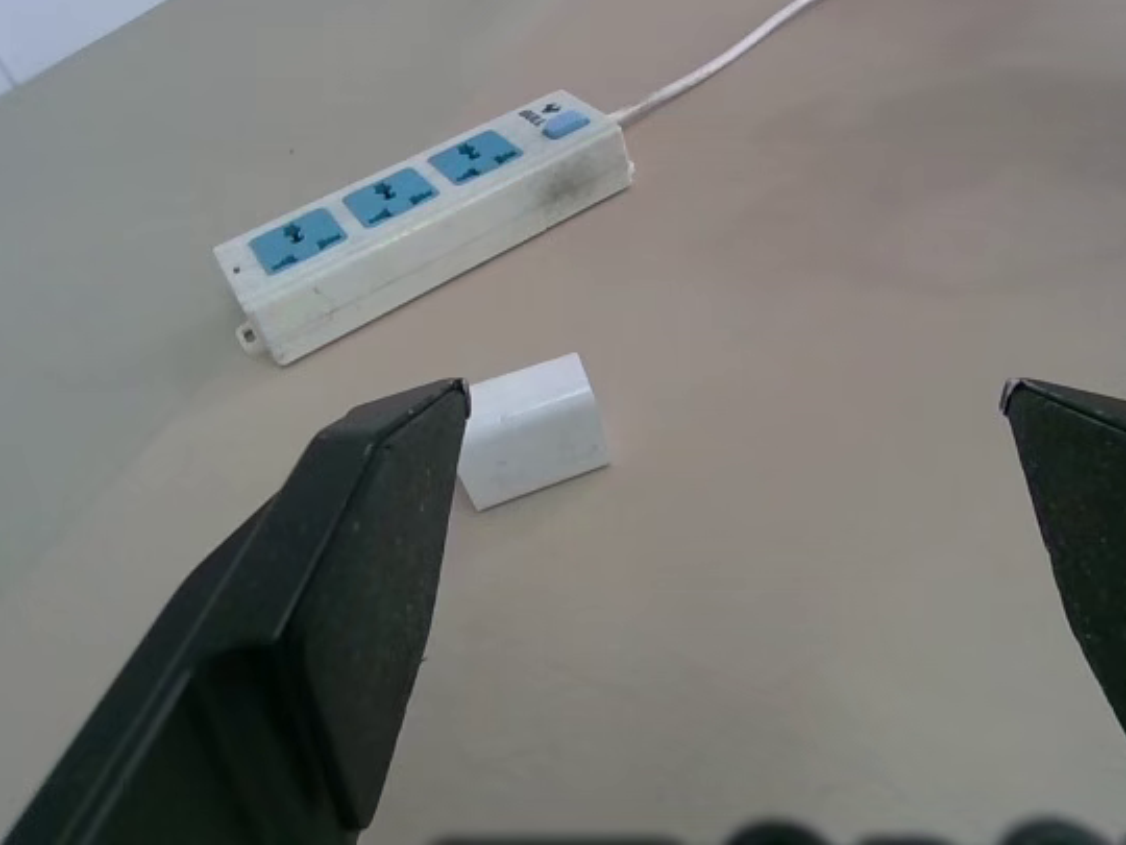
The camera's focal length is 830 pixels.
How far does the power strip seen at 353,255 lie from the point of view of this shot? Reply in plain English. In this image, the depth of the power strip seen at 353,255 is roughly 32.2 cm.
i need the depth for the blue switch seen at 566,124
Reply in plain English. Along the camera's viewing axis, the blue switch seen at 566,124 is 36.1 cm out.
